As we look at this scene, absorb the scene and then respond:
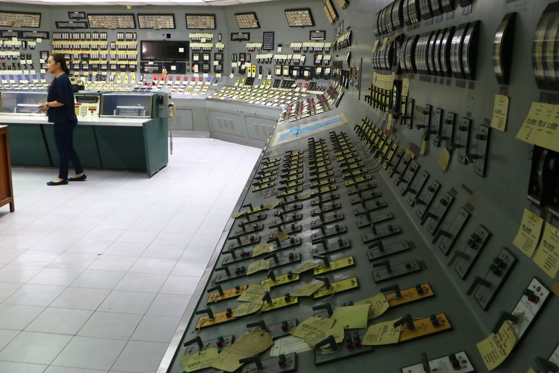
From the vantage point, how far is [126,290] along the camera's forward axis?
3.58 meters

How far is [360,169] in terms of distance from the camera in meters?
2.80

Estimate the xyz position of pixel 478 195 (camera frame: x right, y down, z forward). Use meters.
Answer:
(0.64, 0.03, 1.49)

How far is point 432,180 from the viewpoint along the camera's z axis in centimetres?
190

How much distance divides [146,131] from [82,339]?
4396 millimetres

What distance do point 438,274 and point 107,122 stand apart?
20.9 feet

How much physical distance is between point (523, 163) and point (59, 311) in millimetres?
3136

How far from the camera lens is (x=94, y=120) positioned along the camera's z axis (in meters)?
7.05

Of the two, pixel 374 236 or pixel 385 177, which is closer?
pixel 374 236

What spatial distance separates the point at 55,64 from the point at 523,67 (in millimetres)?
6334

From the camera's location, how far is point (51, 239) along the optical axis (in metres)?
4.58

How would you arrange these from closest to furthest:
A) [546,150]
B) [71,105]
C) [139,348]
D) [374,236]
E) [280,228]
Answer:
[546,150]
[374,236]
[280,228]
[139,348]
[71,105]

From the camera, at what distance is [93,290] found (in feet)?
11.7

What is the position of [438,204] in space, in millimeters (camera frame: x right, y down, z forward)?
(593, 67, 1719)

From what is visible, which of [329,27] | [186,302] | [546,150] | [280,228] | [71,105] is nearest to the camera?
[546,150]

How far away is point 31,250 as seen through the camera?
14.1 ft

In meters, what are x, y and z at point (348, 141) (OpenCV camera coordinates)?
(0.55, -0.35, 3.63)

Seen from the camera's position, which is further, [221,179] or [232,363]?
[221,179]

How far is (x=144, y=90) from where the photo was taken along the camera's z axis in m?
10.9

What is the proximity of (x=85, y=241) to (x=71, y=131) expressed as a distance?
2.70 m

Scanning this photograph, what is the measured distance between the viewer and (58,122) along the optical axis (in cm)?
638

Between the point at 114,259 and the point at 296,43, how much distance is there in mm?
6753

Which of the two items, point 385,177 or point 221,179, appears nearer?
point 385,177
